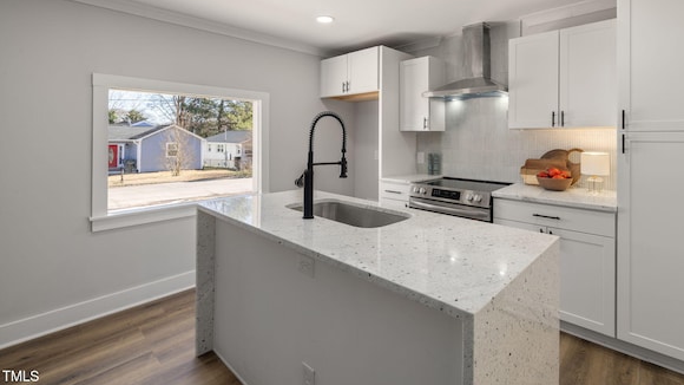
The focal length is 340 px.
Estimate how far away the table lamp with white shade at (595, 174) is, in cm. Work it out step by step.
Edges: (595, 151), (595, 191)
Physical size ≈ 29.7 cm
Size in the image = 191 - 151 = 40 px
Distance from the camera = focal length * physical size / size in the image = 340 * 29.7 / 40 = 252.4 cm
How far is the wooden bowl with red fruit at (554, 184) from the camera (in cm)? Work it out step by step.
Edges: (537, 181), (571, 182)
Physical size ≈ 26.3 cm
Size in the image = sqrt((571 - 537)^2 + (182 - 181)^2) = 34 px
Distance from the camera = focal length * physical size / size in the image = 340 * 26.3 / 34 = 263.0 cm
